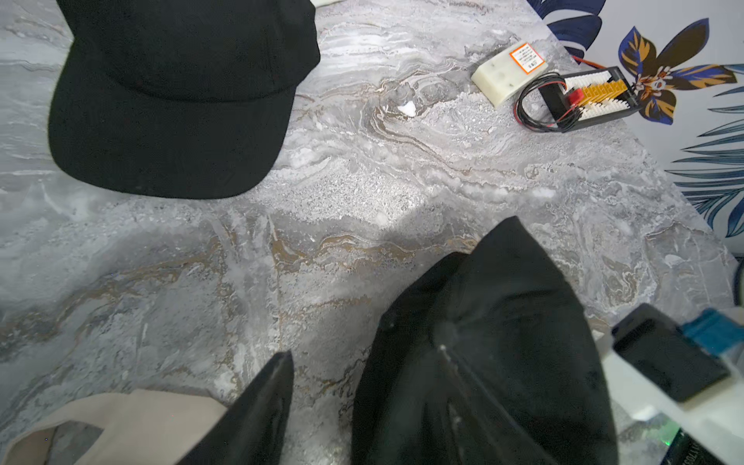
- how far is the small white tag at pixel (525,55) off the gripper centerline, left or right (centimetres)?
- 20.3cm right.
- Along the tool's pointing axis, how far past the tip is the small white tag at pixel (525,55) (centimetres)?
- 32.1cm.
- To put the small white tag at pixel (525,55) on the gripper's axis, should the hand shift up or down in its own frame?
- Up.
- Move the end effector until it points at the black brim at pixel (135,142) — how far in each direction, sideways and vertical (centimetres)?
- 17.7cm left; 4.7cm up.
